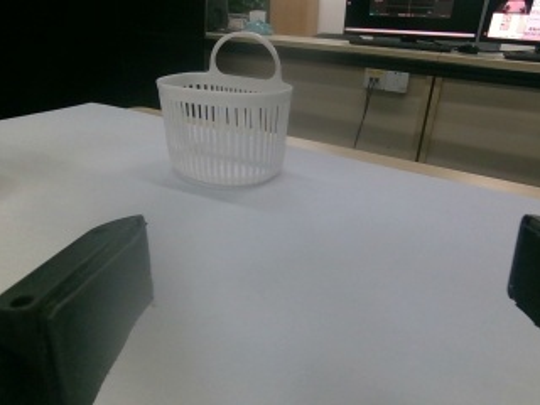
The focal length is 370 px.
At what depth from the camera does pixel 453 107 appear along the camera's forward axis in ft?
4.445

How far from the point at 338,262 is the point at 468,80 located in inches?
51.76

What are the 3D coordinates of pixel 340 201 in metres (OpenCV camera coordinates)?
(0.068, -0.001, 0.350)

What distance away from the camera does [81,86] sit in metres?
1.036

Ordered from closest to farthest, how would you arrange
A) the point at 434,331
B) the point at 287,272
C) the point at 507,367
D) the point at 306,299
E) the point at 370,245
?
the point at 507,367 → the point at 434,331 → the point at 306,299 → the point at 287,272 → the point at 370,245

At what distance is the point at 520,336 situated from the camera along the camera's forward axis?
20.0 cm

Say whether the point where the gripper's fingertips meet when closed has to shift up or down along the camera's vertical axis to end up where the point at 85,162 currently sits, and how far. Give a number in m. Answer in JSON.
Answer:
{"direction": "up", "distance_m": 0.051}

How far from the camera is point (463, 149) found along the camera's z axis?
139.2 centimetres

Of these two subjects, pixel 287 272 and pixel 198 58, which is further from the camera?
pixel 198 58

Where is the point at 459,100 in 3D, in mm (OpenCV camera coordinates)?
(719, -387, 1335)

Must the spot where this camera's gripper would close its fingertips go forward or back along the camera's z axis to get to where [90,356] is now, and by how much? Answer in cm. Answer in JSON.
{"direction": "back", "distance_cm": 4.8}

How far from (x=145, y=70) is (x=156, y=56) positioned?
66mm

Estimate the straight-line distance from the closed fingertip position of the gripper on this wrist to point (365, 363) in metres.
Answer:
0.112

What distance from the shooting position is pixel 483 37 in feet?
4.821

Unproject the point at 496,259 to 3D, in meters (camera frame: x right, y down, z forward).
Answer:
(0.173, 0.043, 0.267)

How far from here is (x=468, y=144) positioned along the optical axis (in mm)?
1376

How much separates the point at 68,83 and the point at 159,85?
0.798m

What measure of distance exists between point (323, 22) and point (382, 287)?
2210 mm

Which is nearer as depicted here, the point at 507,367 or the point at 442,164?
the point at 507,367

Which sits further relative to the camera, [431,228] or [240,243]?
[431,228]

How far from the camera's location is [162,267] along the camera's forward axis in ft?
0.845

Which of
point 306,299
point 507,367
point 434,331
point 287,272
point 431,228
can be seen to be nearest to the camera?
point 507,367

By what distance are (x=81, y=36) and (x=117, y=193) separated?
864 millimetres

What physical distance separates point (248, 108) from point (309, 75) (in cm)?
131.1

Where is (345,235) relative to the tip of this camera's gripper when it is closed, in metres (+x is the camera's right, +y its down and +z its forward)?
(0.045, 0.020, 0.185)

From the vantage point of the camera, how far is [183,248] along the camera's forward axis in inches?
10.95

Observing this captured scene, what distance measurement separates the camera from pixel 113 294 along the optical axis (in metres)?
0.070
